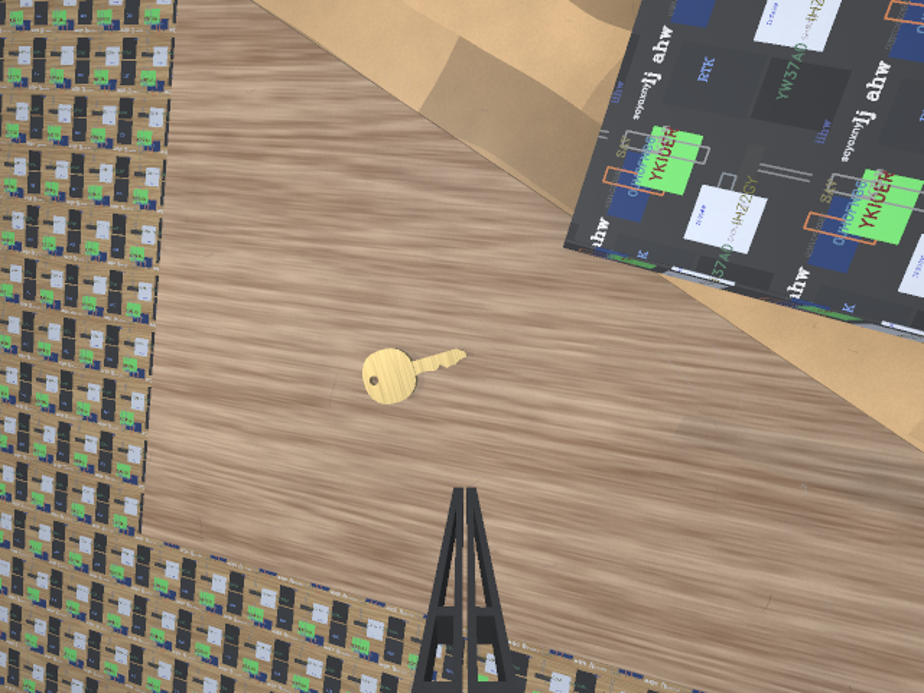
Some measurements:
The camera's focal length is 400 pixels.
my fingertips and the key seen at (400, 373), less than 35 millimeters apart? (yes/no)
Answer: no
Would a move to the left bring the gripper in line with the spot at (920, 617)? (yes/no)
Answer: no
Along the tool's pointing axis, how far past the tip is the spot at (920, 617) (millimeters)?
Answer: It's 9 millimeters.
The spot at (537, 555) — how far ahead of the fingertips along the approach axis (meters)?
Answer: 0.034 meters forward.
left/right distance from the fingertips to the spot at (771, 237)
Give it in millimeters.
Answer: 97 millimeters to the right or so.
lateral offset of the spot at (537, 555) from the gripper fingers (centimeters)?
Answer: 3.0 centimeters to the right.
